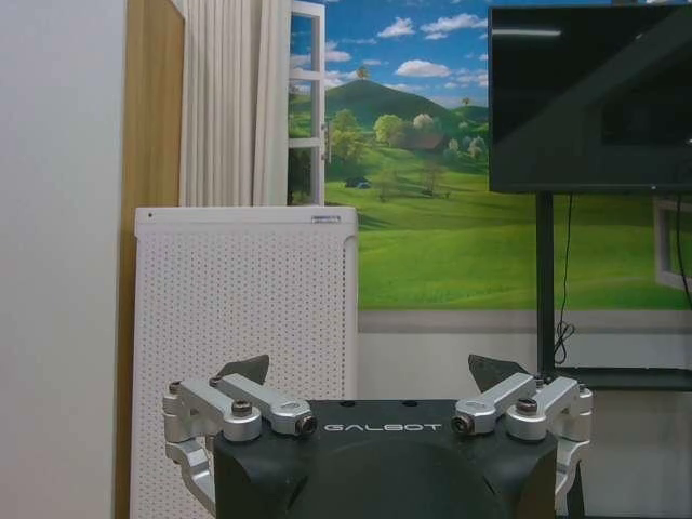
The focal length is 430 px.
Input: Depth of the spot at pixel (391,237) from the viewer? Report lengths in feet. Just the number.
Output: 5
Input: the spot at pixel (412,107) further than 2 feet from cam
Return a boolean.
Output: true
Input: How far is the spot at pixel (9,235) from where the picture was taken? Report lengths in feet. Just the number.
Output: 4
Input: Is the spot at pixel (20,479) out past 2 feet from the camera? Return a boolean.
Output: true
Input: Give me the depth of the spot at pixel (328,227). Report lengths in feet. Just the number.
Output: 3
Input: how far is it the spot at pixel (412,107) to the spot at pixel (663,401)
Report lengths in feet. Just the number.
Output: 5
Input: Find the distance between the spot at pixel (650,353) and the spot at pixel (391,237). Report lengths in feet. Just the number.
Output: 3
